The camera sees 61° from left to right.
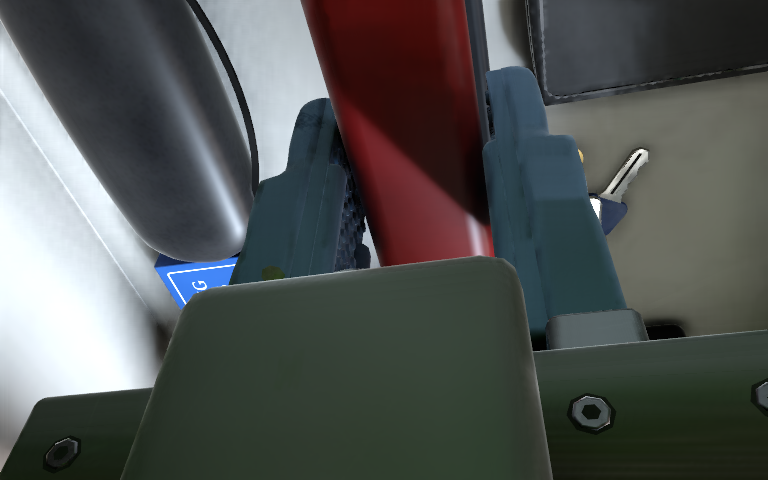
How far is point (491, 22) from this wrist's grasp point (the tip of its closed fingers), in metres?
0.103

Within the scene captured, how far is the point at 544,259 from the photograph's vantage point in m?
0.097

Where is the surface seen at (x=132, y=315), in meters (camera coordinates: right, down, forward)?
(-0.132, 0.040, 0.340)

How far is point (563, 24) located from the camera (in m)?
0.219

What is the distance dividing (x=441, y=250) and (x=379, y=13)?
0.055m

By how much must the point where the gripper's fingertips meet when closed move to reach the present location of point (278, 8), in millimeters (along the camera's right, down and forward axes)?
(-48, -59, 82)

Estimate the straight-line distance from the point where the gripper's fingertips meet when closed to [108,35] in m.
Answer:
0.115

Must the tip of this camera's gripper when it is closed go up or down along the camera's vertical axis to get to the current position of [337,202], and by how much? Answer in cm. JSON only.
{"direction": "down", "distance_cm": 1.9}

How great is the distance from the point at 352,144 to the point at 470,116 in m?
0.023

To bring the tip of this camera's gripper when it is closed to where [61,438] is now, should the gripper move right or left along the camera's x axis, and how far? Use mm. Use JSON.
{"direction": "left", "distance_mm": 48}

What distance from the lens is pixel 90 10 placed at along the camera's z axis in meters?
0.200

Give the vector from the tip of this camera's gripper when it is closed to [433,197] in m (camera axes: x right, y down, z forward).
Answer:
(0.001, 0.017, -0.022)

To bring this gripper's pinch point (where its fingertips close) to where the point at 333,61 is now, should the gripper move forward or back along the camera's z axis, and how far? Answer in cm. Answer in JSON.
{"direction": "back", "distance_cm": 4.1}

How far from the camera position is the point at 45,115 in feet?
0.897

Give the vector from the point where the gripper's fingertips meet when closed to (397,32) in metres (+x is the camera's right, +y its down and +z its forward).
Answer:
(-0.007, -0.010, -0.046)

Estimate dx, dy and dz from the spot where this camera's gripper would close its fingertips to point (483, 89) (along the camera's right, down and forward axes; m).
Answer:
(0.017, -0.014, 0.016)

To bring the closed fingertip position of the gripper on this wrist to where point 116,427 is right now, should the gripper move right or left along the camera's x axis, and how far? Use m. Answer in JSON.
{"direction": "left", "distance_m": 0.042}

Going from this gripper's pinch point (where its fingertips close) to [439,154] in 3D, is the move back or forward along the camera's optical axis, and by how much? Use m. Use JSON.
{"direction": "back", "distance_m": 0.029}

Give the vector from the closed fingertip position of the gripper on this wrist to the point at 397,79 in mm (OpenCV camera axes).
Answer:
(-7, -3, -40)

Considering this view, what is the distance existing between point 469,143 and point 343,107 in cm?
2.5
